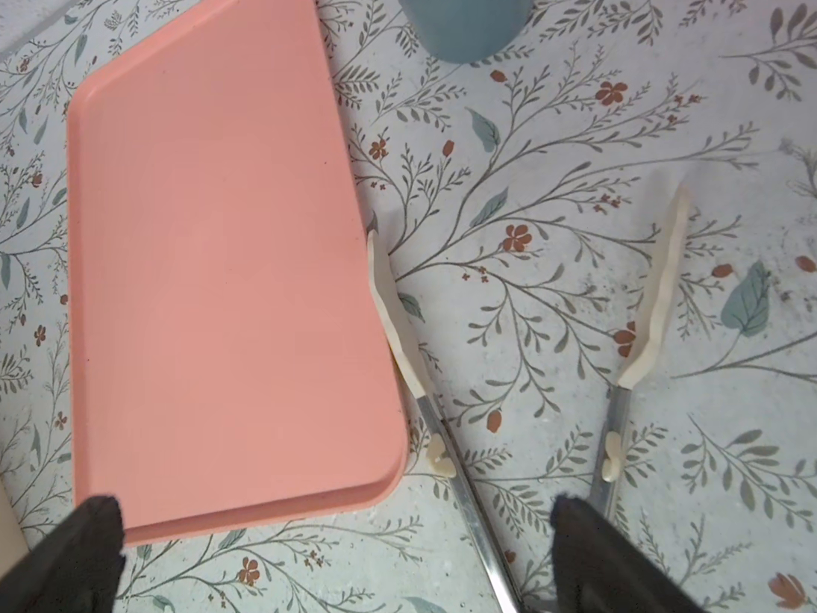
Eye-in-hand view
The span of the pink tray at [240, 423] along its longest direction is 38.3cm.
